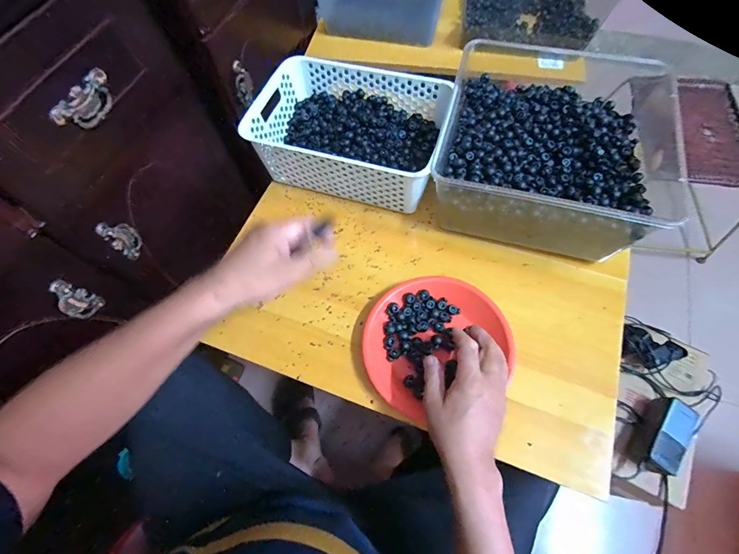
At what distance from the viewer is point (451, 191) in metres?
0.515

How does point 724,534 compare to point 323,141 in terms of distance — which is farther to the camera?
point 724,534

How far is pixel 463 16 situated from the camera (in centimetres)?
75.9

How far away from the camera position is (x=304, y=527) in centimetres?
38.2

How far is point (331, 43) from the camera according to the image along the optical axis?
2.724 ft

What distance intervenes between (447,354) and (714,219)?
40.24 inches

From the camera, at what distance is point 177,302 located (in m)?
0.334

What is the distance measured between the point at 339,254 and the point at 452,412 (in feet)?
0.986

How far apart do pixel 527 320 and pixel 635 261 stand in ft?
3.135

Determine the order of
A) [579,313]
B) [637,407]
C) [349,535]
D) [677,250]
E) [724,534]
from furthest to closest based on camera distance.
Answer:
[677,250] > [724,534] > [637,407] > [579,313] > [349,535]

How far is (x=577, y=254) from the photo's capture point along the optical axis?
1.767 ft

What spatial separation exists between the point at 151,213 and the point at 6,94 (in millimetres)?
250

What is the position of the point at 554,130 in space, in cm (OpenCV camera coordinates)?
(28.4, -22.4, 54.8)

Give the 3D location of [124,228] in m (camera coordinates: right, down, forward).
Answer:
(-0.387, -0.076, 0.565)

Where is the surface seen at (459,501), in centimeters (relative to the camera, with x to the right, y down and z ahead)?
(8.7, 21.9, 34.8)

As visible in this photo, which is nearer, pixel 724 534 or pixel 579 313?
pixel 579 313

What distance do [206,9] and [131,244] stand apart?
39.0cm

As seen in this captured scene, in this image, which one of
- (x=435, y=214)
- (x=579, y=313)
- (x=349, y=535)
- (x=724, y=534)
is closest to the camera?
(x=349, y=535)

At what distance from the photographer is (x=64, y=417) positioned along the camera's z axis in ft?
0.998

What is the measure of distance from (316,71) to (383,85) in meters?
0.123

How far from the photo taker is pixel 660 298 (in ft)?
3.782

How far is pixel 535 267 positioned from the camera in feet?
1.787

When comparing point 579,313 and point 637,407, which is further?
point 637,407
